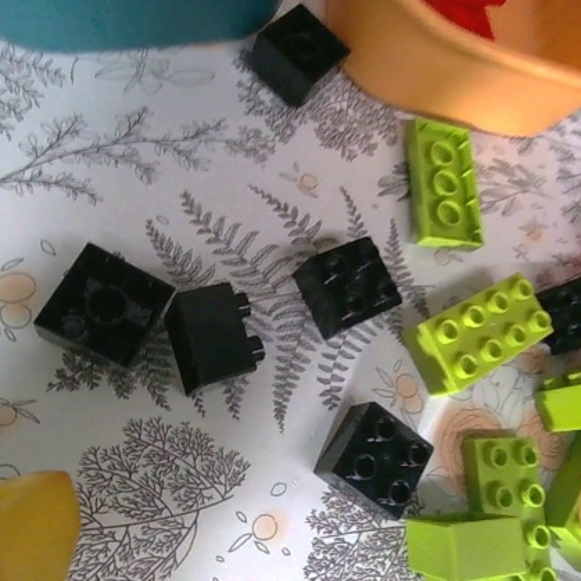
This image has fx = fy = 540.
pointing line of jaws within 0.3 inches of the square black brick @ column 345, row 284 nope
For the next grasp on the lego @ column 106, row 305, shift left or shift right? left
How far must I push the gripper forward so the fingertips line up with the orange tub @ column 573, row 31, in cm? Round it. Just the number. 27
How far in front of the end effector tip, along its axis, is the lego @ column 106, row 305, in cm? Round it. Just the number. 8
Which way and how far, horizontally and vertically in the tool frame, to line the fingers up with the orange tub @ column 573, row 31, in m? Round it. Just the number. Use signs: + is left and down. [-0.14, -0.07]
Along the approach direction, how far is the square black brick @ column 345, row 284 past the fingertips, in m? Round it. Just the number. 0.12
